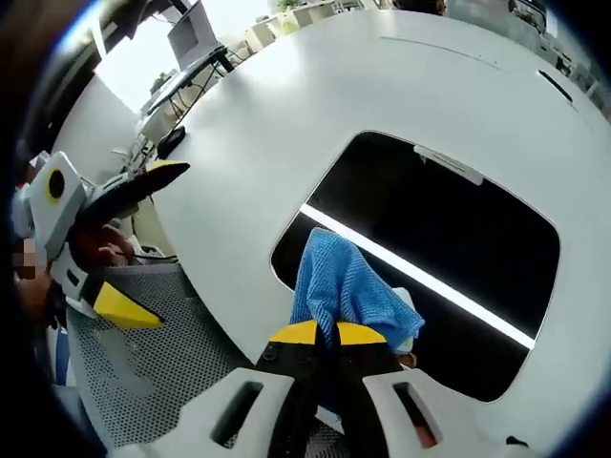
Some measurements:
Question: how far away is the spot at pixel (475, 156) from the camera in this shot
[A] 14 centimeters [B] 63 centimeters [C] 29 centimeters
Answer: A

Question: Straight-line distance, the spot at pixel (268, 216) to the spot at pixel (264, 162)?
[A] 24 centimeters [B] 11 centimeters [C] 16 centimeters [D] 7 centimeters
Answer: D

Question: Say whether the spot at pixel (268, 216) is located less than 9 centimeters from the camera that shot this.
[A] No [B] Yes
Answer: A

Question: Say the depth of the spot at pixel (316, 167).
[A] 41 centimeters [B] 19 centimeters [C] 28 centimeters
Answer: B

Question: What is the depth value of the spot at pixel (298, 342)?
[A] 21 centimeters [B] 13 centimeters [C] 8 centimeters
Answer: C

